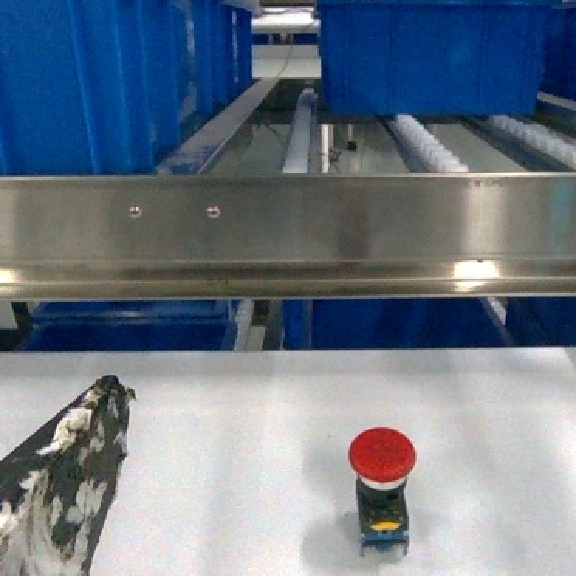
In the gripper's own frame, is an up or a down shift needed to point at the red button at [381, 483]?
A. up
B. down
B
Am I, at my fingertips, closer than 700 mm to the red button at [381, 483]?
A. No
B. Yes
B
